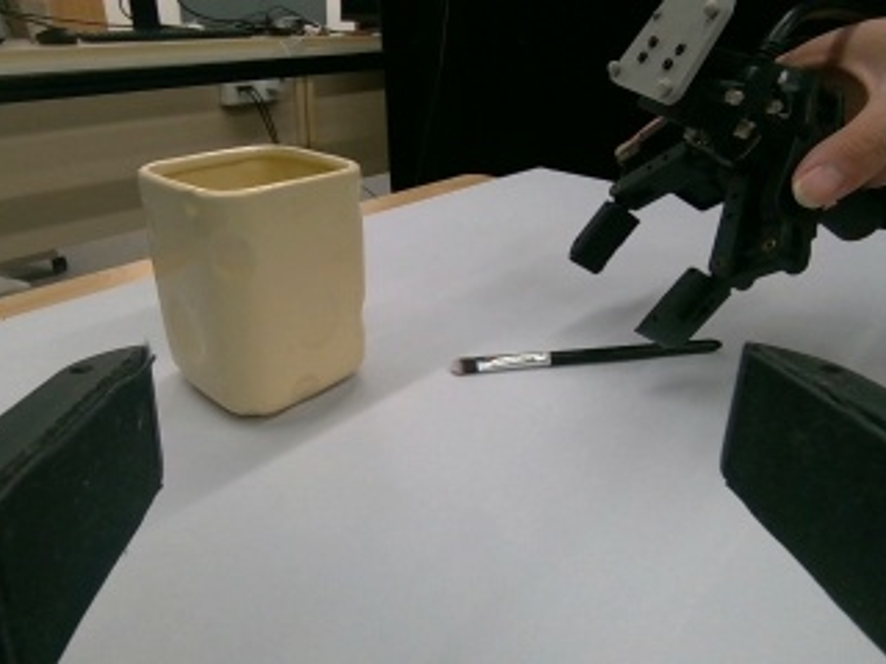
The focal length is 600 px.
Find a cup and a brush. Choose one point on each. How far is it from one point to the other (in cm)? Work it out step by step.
Cup: pixel (256, 278), depth ~ 25.0 cm
Brush: pixel (588, 358), depth ~ 33.1 cm
Offset in the image plane ~ 17.1 cm
Depth offset = 33.1 - 25.0 = 8.1 cm
Total distance = sqrt(offset in the image plane**2 + depth offset**2) = sqrt(17.1**2 + 8.1**2) = 18.9 cm
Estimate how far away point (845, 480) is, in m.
0.070
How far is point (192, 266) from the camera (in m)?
0.255
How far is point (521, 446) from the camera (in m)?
0.267
